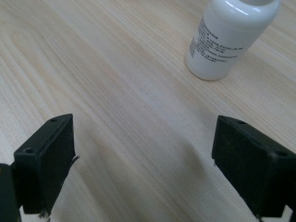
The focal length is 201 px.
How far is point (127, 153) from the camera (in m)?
0.113
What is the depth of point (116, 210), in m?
0.102
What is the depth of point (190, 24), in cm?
15.1
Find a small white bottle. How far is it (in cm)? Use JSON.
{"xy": [227, 35], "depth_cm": 9.6}
